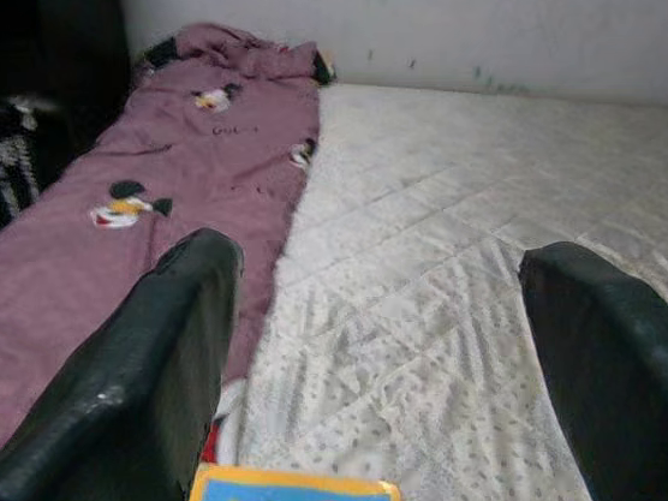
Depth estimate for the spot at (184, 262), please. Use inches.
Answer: 3.1
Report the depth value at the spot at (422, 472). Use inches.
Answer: 17.5
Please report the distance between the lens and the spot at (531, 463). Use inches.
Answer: 17.9
